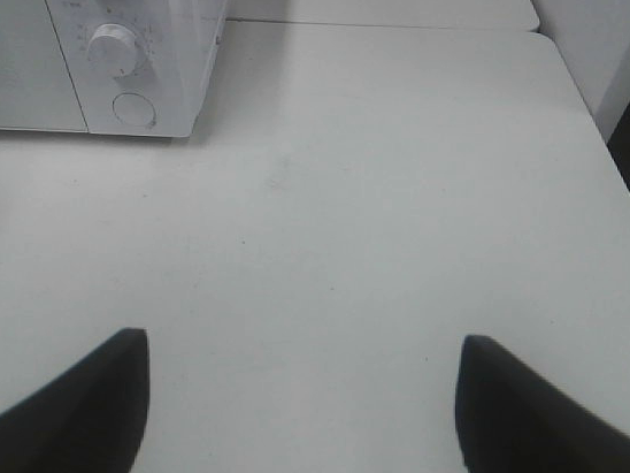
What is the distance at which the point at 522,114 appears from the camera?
574 millimetres

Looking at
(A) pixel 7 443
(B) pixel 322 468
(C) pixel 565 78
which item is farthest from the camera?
(C) pixel 565 78

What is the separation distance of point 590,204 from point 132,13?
0.401 m

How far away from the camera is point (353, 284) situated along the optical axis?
1.404ft

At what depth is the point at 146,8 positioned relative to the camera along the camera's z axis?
428 millimetres

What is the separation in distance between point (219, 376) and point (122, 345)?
0.282 m

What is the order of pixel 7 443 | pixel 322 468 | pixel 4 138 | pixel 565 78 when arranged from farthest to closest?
pixel 565 78 → pixel 4 138 → pixel 322 468 → pixel 7 443

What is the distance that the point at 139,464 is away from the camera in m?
0.339

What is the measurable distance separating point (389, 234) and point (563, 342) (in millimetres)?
147

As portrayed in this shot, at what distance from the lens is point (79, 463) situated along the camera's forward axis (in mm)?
83

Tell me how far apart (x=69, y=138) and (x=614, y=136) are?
0.550 m

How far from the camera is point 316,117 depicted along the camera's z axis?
1.852ft

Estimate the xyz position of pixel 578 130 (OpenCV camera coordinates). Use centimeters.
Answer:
(25.4, -10.2, 55.8)

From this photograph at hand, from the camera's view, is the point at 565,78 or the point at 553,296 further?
the point at 565,78

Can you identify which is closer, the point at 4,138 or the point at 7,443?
the point at 7,443

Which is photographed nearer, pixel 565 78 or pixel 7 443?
pixel 7 443

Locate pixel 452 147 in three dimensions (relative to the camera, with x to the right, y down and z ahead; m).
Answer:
(0.128, -0.083, 0.537)

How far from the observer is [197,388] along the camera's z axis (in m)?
0.371

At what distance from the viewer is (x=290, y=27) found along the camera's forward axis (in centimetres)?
67.7

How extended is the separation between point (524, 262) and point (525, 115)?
0.194 m

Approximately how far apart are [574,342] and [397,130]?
25.2cm

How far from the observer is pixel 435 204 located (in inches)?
19.18

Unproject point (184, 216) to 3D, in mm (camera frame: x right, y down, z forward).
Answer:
(-107, -16, 471)
